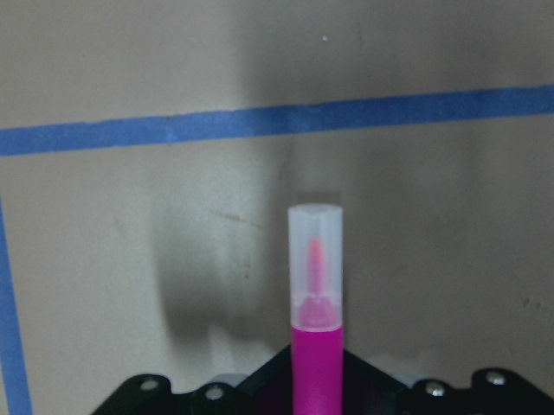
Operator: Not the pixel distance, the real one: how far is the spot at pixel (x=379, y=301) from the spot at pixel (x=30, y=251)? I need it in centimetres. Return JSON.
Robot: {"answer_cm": 13.3}
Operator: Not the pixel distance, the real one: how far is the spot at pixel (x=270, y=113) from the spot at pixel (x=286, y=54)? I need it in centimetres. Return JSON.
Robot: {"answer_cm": 2.1}
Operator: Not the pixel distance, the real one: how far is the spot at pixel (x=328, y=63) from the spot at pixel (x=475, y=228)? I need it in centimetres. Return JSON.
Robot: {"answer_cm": 8.0}
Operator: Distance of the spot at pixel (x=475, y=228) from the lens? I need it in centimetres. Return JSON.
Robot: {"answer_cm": 14.6}
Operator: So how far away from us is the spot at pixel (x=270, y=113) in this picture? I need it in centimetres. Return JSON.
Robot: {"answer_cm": 14.3}
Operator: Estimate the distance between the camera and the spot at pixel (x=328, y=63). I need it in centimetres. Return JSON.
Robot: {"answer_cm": 14.1}
